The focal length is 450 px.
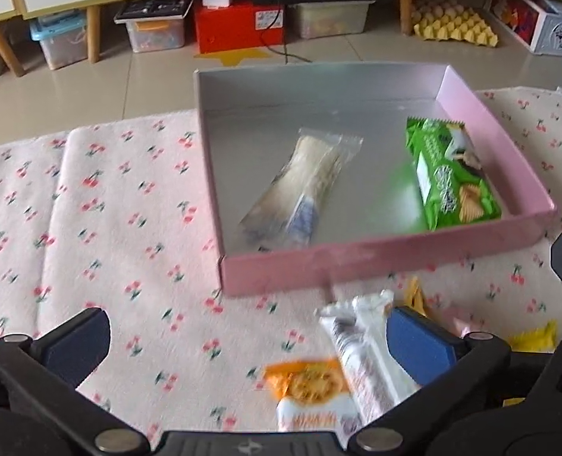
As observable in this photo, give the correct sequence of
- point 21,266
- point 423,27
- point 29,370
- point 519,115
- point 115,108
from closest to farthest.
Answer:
point 29,370, point 21,266, point 519,115, point 115,108, point 423,27

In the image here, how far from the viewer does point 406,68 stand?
0.395m

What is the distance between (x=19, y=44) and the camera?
996 millimetres

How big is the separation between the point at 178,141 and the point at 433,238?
225 mm

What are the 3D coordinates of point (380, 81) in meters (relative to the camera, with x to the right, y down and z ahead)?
(0.097, -0.139, 0.401)

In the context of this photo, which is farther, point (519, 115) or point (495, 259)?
point (519, 115)

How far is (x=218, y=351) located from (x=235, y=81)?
23.1 cm

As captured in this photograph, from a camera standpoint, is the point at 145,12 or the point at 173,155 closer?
the point at 173,155

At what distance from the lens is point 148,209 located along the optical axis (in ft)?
1.052

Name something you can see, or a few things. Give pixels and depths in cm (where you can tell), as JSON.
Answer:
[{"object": "white wrapper", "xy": [362, 354], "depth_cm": 23.1}, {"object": "orange cookie pack", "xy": [308, 390], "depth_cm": 22.8}, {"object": "cloth", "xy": [14, 233], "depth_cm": 30.0}, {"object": "green chip pack", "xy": [451, 179], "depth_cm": 29.7}, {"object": "clear pale snack pack", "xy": [305, 185]}, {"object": "pink box", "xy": [377, 259], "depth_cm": 27.6}]

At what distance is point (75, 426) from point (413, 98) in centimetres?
43.1

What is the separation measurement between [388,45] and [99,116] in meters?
0.775

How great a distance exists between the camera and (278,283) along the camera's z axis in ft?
0.893

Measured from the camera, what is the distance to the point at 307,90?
39.3 cm

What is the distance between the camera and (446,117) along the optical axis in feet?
1.355

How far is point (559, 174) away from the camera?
0.375 m

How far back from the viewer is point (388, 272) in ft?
0.962

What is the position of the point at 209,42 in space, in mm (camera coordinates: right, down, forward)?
(-175, -467, 1036)
